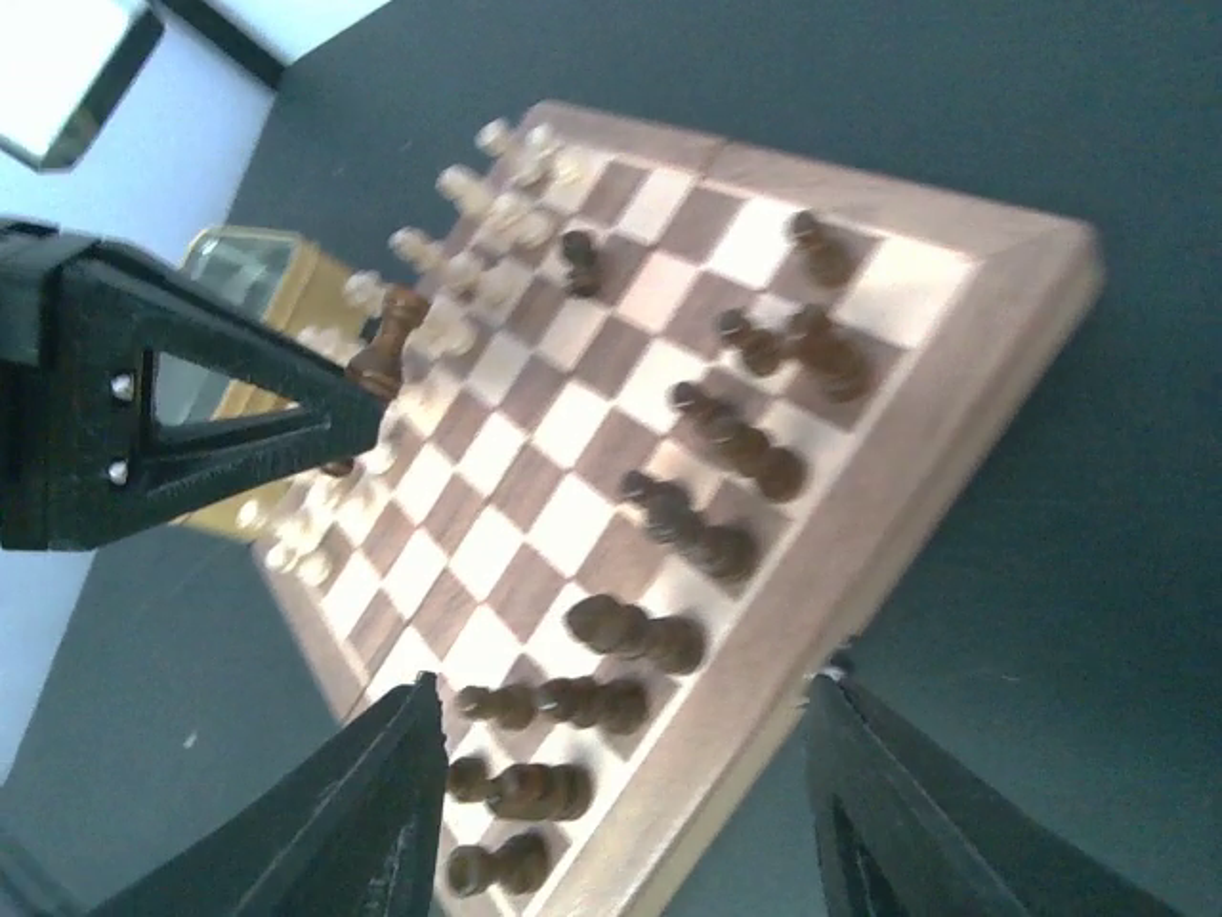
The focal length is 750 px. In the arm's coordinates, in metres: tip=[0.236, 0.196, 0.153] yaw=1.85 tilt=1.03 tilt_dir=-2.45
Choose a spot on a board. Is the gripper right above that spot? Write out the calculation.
Board: at (499, 524)
Where the gripper would land: (919, 772)
Offset right in the picture: about -0.139 m
Offset up in the picture: about 0.094 m
Picture right, in the arm's axes = (cos(yaw), sin(yaw)) = (cos(1.85), sin(1.85)) = (-0.276, 0.961)
Picture up, in the arm's axes = (-sin(yaw), cos(yaw)) = (-0.961, -0.276)
Move = offset right * picture right + offset up * picture up = -0.139 * (-0.276, 0.961) + 0.094 * (-0.961, -0.276) = (-0.052, -0.160) m
Target = tip + move = (0.236, 0.196) + (-0.052, -0.160) = (0.184, 0.036) m
Distance to move = sqrt((-0.052)^2 + (-0.160)^2) = 0.168 m
Lined up (within 0.02 m)? 0.168 >= 0.02, so no
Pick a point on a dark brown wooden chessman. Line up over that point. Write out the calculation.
Dark brown wooden chessman: at (821, 348)
Where the gripper would land: (919, 772)
Offset right in the picture: about 0.006 m, ignoring height (the point only appears left of the landing spot because of the viewpoint)
Offset up in the picture: about 0.107 m
Picture right, in the arm's axes = (cos(yaw), sin(yaw)) = (cos(1.85), sin(1.85)) = (-0.276, 0.961)
Picture up, in the arm's axes = (-sin(yaw), cos(yaw)) = (-0.961, -0.276)
Move = offset right * picture right + offset up * picture up = 0.006 * (-0.276, 0.961) + 0.107 * (-0.961, -0.276) = (-0.104, -0.024) m
Target = tip + move = (0.236, 0.196) + (-0.104, -0.024) = (0.132, 0.172) m
Distance to move = sqrt((-0.104)^2 + (-0.024)^2) = 0.107 m
Lined up to begin with (within 0.02 m)? 0.107 >= 0.02, so no
